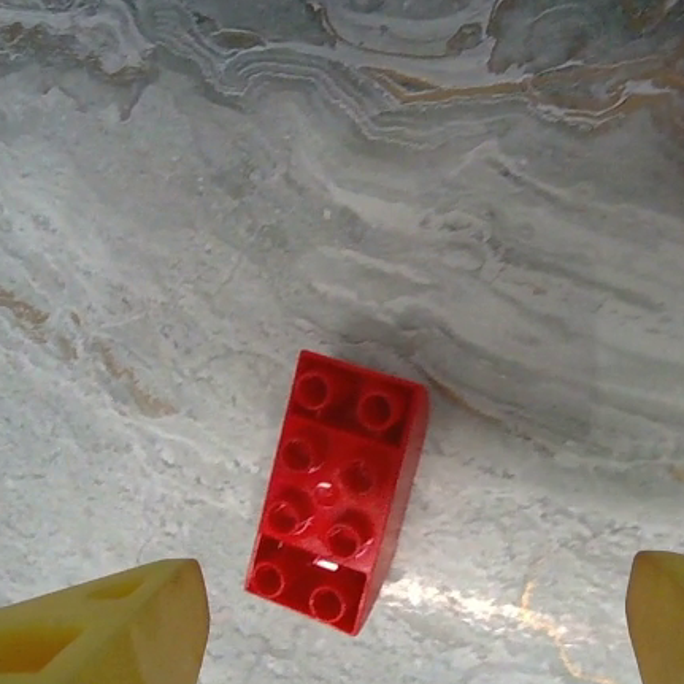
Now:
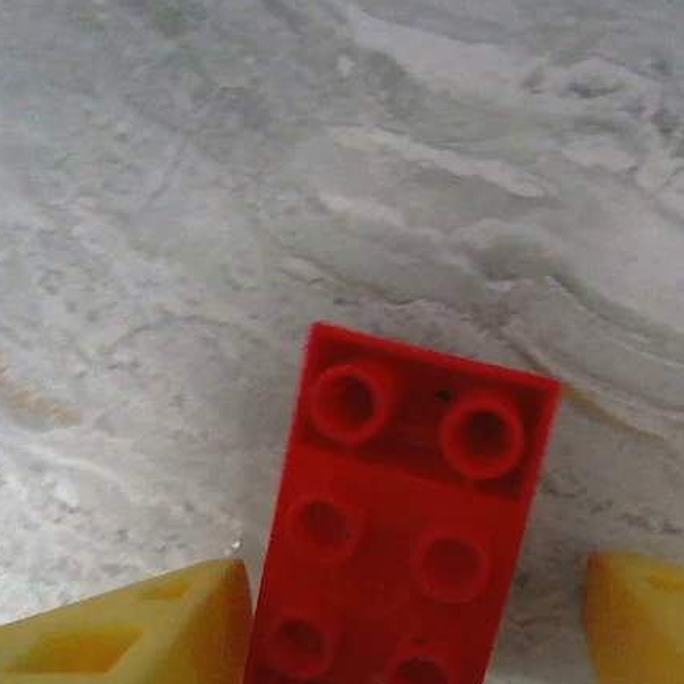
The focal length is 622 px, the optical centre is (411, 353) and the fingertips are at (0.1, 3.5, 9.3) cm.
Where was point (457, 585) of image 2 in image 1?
[369, 490]
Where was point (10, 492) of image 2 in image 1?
[135, 455]
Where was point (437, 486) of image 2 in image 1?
[356, 437]
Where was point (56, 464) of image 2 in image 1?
[162, 437]
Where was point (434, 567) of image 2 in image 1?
[353, 479]
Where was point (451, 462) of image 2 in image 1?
[361, 423]
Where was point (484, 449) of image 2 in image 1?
[378, 417]
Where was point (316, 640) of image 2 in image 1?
[292, 519]
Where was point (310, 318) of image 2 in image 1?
[306, 351]
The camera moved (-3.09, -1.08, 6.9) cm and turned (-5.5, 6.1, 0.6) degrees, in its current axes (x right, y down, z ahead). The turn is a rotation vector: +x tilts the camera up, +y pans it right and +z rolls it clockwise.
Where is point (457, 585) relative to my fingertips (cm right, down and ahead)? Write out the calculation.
Same point in image 1: (369, 490)
Lens distortion: small
Without the rotation = (369, 490) rotated by (5.5, -6.1, -0.6) degrees = (304, 431)
Shift in y = 431 - 585 = -154 px
Pixels from centre = 431 - 353 = 78 px
Depth = (focal length · move down - pixels from centre · move ahead) / shift = (622 · (-1.08) - 78 · 6.9) / (-154) = (-671.76 - 538.2) / (-154) = -1209.96 / (-154) = 7.9 cm
Right of the camera = (x - centre x) · depth / focal length = (457 - 411) · 7.9 / 622 = 0.6 cm
Down from the camera = (y - centre y) · depth / focal length = (585 - 353) · 7.9 / 622 = 2.9 cm
From the fingertips = (right, down, depth) - fingertips = (0.6, 2.9, 7.9) - (0.1, 3.5, 9.3) = (0.5, -0.6, -1.4) cm
If I closed now, would that point be between the fingertips? maybe
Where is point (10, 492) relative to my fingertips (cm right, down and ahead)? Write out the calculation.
Same point in image 1: (135, 455)
Lens distortion: small
Without the rotation = (135, 455) rotated by (5.5, -6.1, -0.6) degrees = (56, 402)
Shift in y = 402 - 492 = -90 px
Pixels from centre = 402 - 353 = 49 px
Depth = (focal length · move down - pixels from centre · move ahead) / shift = (622 · (-1.08) - 49 · 6.9) / (-90) = (-671.76 - 338.1) / (-90) = -1009.86 / (-90) = 11.2 cm
Right of the camera = (x - centre x) · depth / focal length = (10 - 411) · 11.2 / 622 = -7.2 cm
Down from the camera = (y - centre y) · depth / focal length = (492 - 353) · 11.2 / 622 = 2.5 cm
From the fingertips = (right, down, depth) - fingertips = (-7.2, 2.5, 11.2) - (0.1, 3.5, 9.3) = (-7.3, -1.0, 1.9) cm
If I closed now, would that point be between the fingertips? no
